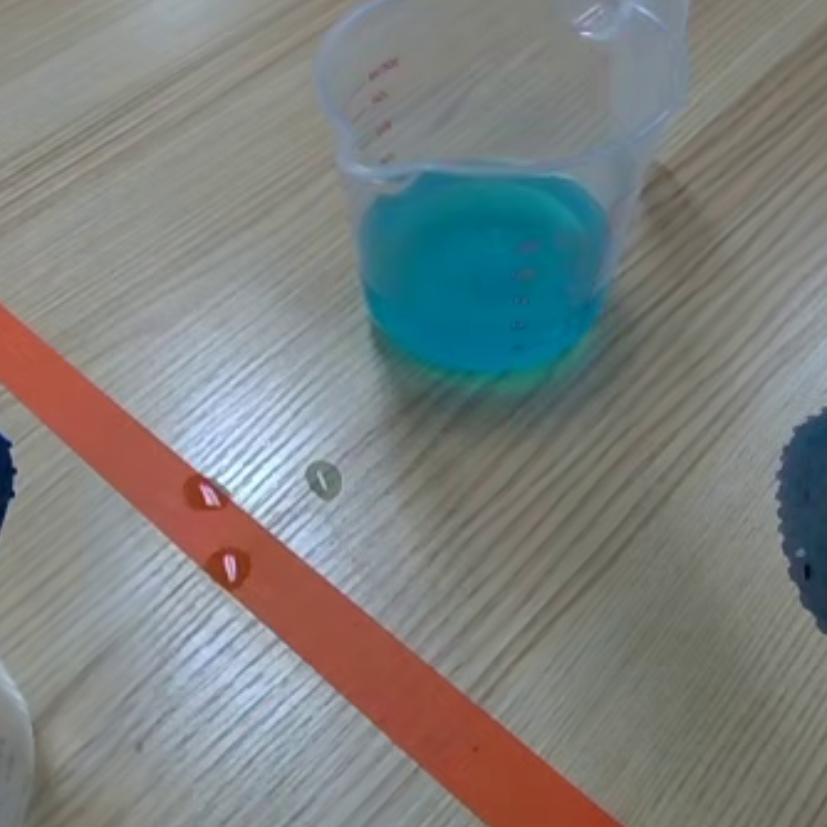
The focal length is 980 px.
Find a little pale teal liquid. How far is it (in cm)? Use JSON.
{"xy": [479, 263], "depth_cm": 25.1}
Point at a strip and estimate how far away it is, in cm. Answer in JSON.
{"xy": [550, 823], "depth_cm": 21.2}
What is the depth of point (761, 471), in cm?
26.3
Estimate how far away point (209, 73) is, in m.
0.411
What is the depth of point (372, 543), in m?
0.261
